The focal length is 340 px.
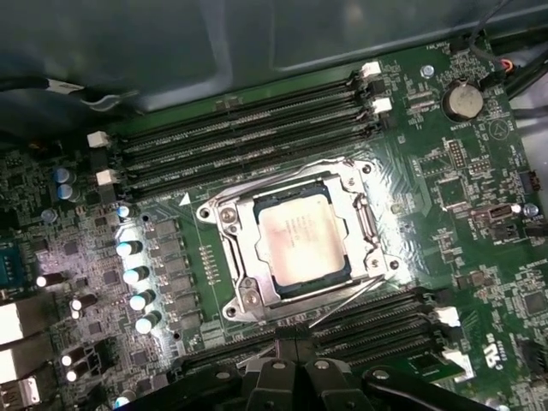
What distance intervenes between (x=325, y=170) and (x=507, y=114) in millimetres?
117

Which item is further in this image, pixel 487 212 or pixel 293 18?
pixel 487 212

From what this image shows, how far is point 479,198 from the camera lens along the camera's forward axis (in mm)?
196

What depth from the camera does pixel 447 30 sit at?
0.193 m

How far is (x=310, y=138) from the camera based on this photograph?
19.3 cm

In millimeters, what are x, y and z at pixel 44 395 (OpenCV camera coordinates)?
(-113, 92, 167)

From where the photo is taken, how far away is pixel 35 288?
0.181m

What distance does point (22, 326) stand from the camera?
0.154 m

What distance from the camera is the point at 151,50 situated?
14.2cm

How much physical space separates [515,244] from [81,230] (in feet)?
0.806

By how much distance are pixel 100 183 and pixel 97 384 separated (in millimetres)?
107

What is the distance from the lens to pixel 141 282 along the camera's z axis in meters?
0.185

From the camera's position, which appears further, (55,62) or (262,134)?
(262,134)

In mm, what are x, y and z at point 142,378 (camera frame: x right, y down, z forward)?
(-70, 91, 181)

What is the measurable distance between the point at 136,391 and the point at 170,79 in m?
0.165

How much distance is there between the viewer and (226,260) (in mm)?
187

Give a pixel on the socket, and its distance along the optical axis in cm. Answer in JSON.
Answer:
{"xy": [292, 244], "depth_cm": 18.2}
